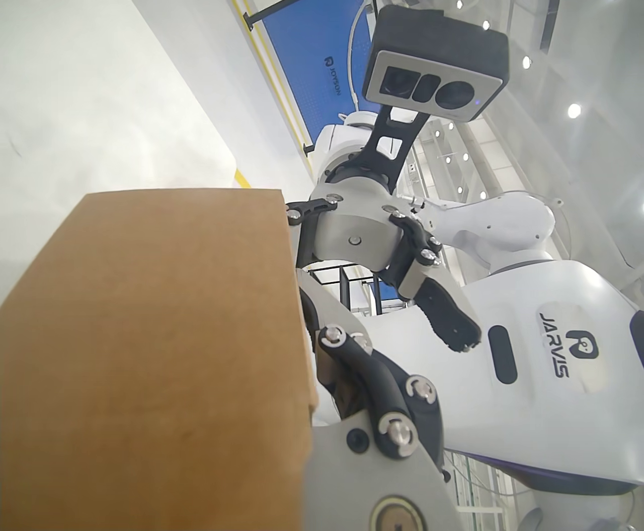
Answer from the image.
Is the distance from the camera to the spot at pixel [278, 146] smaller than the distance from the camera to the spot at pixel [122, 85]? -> nope
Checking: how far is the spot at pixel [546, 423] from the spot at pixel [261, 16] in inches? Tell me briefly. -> Close to 123.4 in.
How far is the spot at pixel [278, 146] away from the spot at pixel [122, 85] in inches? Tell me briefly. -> 92.9 in or so.
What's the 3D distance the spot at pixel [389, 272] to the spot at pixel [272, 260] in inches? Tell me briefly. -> I'd say 4.6 in.
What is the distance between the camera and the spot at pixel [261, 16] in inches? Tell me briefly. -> Approximately 80.3 in.
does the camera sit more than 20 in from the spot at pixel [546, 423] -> nope
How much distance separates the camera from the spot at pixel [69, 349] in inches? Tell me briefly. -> Somewhere near 1.9 in.
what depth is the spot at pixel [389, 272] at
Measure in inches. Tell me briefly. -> Around 6.5 in.
